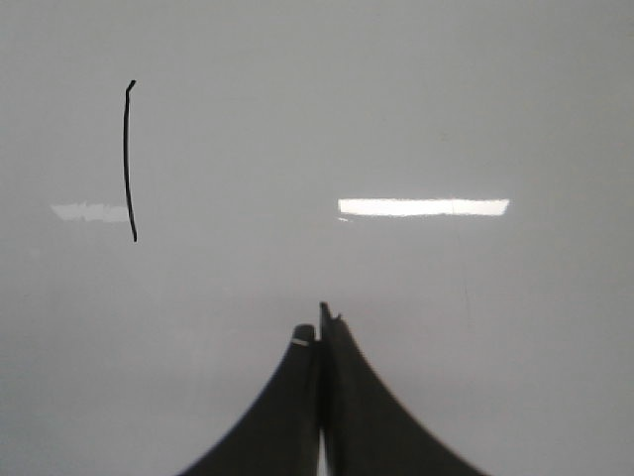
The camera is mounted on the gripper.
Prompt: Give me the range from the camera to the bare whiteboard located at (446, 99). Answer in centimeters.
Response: ~35.7 cm.

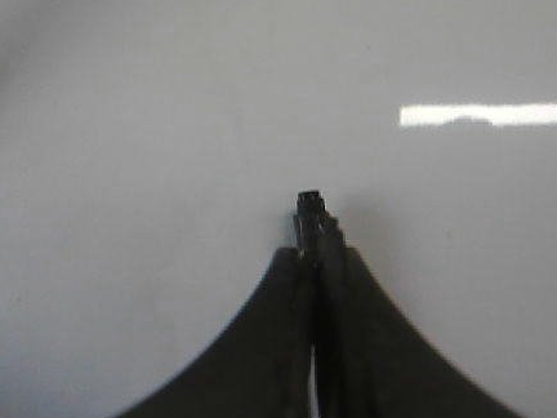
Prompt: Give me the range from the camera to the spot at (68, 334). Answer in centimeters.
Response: ~40.9 cm.

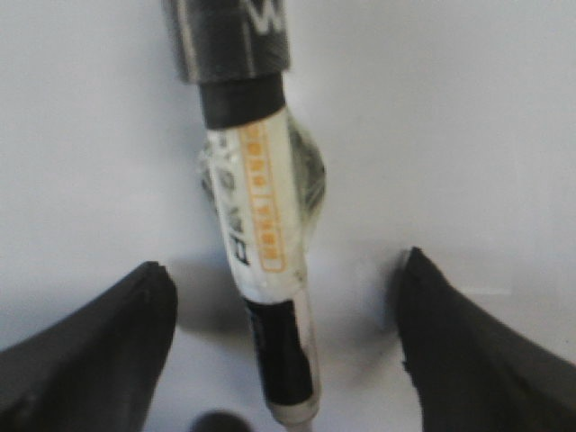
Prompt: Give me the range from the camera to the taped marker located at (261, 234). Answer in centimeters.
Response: ~9.1 cm.

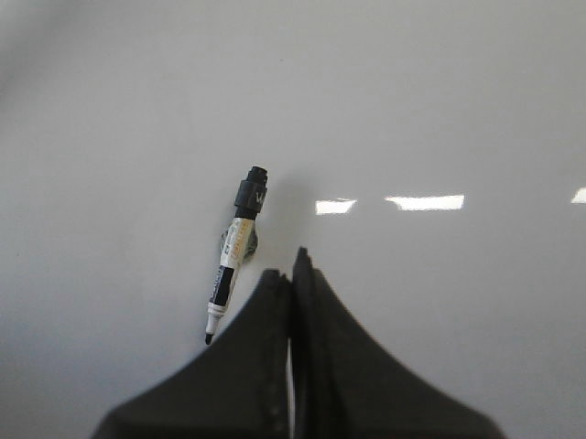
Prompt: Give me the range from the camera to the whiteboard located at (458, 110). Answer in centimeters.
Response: ~38.1 cm.

